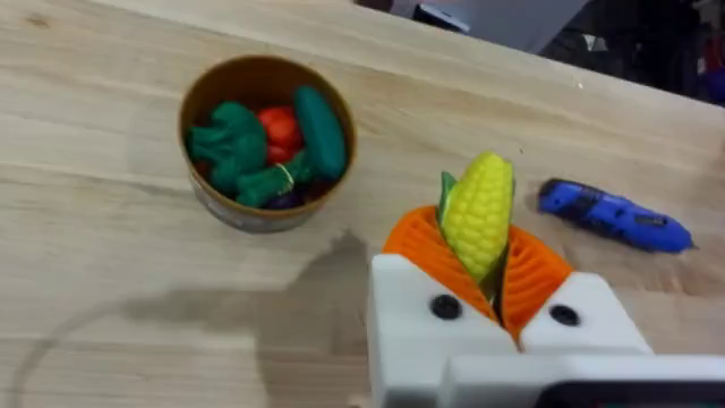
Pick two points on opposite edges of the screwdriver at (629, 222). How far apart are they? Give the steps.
Actual size ≈ 20.8 cm
Edge pixels: (540, 191), (692, 245)
Size in pixels = √((692 - 540)² + (245 - 191)²) = 161 px
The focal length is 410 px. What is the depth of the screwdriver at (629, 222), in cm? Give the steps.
Depth = focal length · actual size / size in pixels = 410 · 20.8 / 161 = 53.0 cm
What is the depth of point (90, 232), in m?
0.36
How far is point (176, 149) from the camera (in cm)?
40.0
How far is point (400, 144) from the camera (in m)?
0.48
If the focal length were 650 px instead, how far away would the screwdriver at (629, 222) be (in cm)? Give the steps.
Depth = focal length · actual size / size in pixels = 650 · 20.8 / 161 = 84.0 cm
